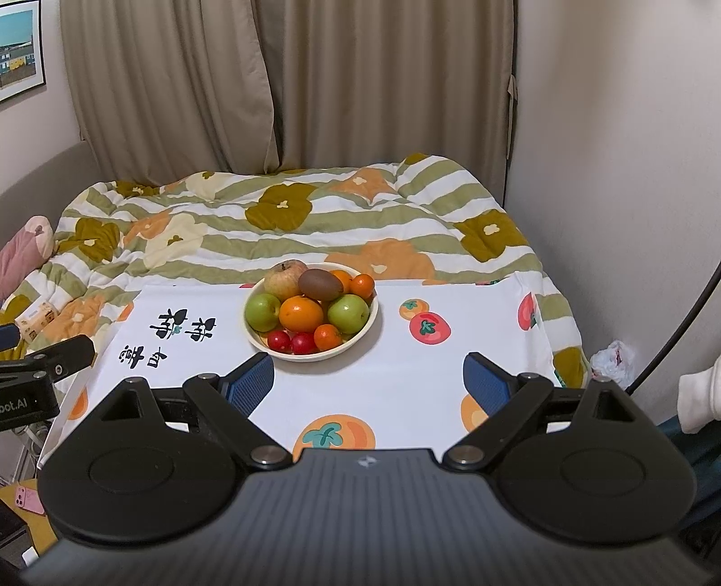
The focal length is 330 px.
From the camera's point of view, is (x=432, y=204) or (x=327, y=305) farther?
(x=432, y=204)

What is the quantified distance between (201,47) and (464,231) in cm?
130.0

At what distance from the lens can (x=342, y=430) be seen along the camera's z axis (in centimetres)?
35.6

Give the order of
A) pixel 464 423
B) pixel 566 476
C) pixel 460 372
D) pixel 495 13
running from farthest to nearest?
pixel 495 13 → pixel 460 372 → pixel 464 423 → pixel 566 476

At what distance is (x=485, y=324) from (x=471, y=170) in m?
1.22

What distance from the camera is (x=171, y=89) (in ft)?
3.78

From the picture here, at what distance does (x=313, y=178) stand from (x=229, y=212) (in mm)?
383

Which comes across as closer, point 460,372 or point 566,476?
point 566,476

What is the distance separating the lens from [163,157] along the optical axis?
1.42 meters

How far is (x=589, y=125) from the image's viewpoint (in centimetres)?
77.1

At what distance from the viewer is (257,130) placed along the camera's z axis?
1.22 m

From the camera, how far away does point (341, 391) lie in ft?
1.31

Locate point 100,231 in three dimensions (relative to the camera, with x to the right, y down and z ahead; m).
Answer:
(-1.048, -0.179, 1.013)

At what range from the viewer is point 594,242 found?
84.0 centimetres

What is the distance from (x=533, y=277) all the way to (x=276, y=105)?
1164 mm

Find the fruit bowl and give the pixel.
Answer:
[367, 331]

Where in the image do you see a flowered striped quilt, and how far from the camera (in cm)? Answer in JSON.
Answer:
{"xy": [280, 217], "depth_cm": 108.5}

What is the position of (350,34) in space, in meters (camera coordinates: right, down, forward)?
(-0.059, -0.992, 1.117)

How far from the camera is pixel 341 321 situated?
44.1cm
